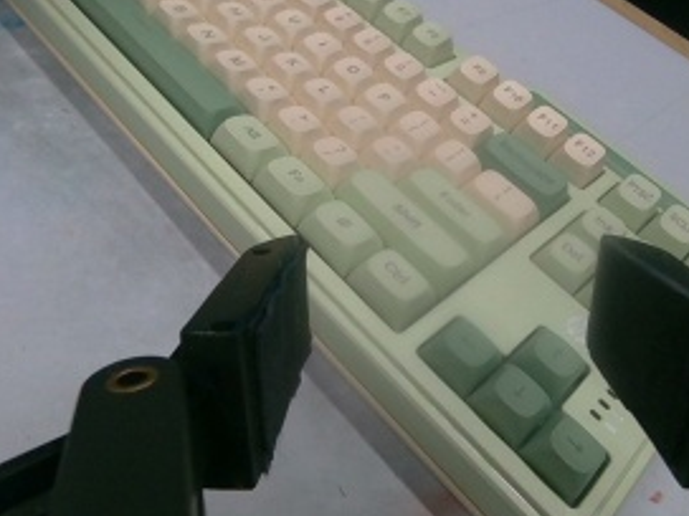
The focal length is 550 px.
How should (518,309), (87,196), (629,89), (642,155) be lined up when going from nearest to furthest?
(518,309)
(87,196)
(642,155)
(629,89)

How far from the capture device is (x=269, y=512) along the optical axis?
0.14m

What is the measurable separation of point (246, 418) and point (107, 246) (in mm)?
127

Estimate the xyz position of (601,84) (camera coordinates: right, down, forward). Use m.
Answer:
(0.161, -0.109, 0.328)

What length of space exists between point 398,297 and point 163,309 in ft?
0.24

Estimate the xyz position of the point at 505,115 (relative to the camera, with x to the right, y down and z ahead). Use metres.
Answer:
(0.066, -0.058, 0.218)

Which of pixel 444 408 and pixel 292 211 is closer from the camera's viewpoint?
pixel 444 408

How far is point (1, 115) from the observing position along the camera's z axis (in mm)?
212

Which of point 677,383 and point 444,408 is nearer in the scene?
point 677,383

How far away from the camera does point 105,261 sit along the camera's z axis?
0.18m

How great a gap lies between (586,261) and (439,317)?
57 mm

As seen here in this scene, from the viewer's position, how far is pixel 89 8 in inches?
8.82

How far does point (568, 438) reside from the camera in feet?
0.45

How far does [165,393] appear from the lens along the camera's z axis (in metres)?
0.07

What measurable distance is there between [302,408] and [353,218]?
5.9 centimetres

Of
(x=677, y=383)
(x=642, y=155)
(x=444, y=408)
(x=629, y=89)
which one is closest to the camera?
(x=677, y=383)

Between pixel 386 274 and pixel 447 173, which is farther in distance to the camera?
pixel 447 173

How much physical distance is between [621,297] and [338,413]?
96 mm

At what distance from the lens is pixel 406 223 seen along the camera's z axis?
6.85 inches

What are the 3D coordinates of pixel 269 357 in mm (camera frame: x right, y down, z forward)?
(-11, 15, 82)

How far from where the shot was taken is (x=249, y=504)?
143mm

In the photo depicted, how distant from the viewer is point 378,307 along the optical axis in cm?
16.1

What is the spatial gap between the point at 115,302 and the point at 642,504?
0.17 metres
